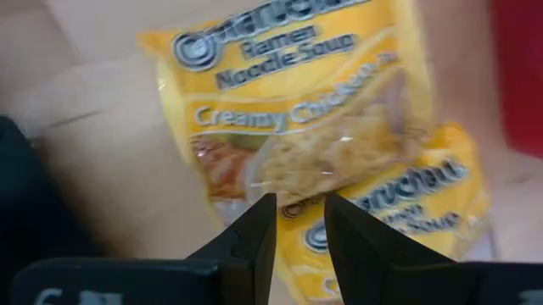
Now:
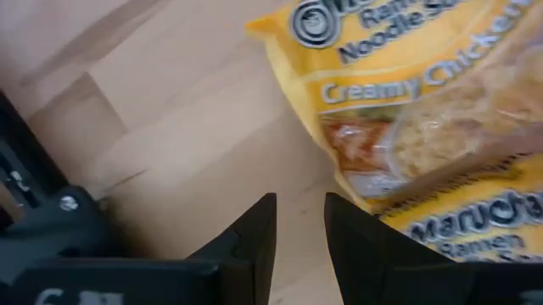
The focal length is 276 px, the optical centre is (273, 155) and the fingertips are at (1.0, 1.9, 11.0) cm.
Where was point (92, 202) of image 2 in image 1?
[25, 137]
